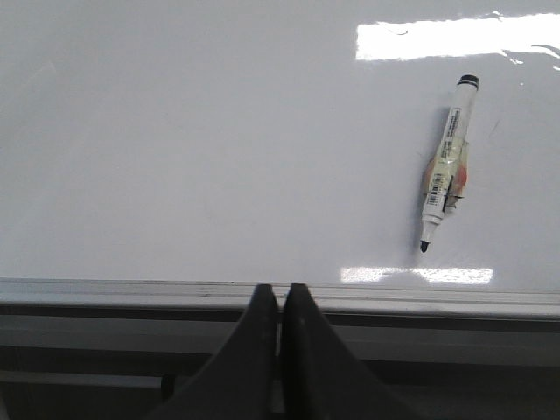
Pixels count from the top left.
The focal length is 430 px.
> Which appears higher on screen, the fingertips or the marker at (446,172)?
the marker at (446,172)
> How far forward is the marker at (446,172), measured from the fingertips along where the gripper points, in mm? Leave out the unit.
195
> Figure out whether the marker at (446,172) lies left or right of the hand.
right
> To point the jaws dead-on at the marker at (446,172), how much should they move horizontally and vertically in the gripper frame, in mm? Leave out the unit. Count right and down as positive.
122, 23
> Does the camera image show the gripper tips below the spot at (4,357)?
no
